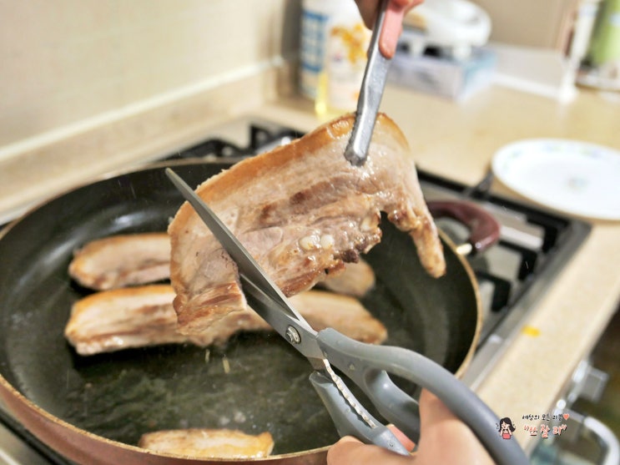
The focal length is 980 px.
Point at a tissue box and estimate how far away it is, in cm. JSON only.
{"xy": [444, 73], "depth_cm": 98.8}
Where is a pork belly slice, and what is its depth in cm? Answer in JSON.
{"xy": [159, 320], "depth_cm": 57.9}
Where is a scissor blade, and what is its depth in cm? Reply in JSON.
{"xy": [239, 256], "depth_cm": 47.1}
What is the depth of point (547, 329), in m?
0.633
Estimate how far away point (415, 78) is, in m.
1.013
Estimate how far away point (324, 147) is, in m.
0.507
